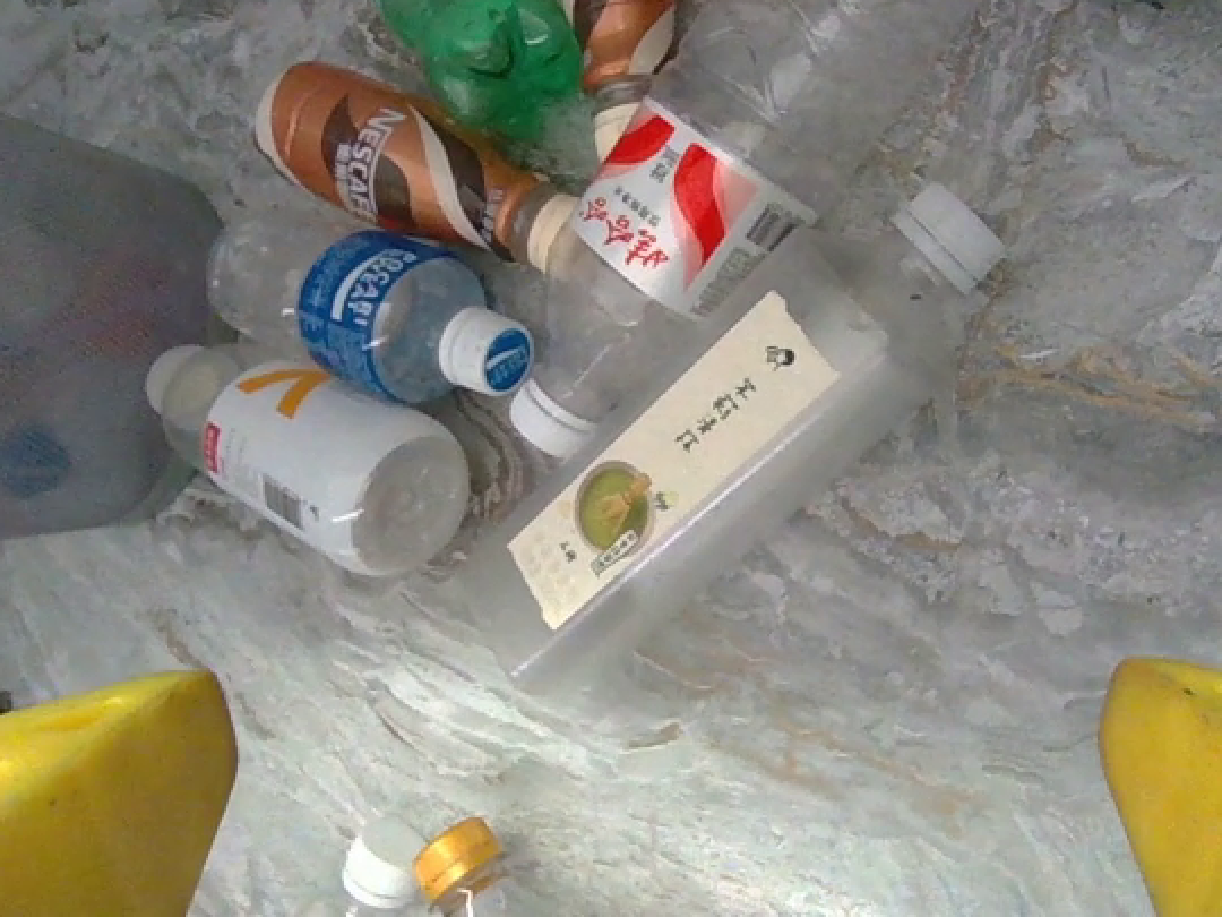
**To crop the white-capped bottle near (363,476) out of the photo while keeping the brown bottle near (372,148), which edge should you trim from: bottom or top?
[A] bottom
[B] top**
[A]

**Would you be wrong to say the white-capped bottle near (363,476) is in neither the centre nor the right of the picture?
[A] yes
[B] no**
[B]

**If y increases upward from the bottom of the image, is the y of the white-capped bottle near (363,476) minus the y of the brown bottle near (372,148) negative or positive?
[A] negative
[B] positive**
[A]

